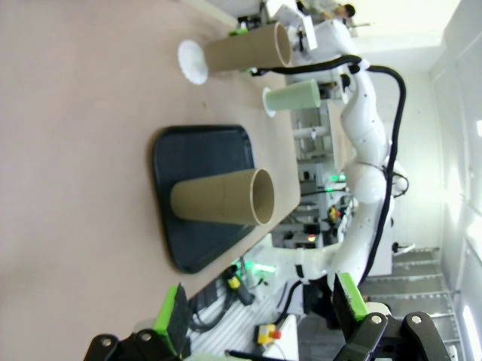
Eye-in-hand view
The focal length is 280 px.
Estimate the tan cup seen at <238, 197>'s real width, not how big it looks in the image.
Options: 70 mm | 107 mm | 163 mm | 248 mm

70 mm

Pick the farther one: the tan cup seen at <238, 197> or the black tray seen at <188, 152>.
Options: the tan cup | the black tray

the black tray

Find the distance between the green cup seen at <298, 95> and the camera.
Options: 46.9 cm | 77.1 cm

77.1 cm

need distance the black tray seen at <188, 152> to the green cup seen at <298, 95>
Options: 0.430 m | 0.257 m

0.430 m

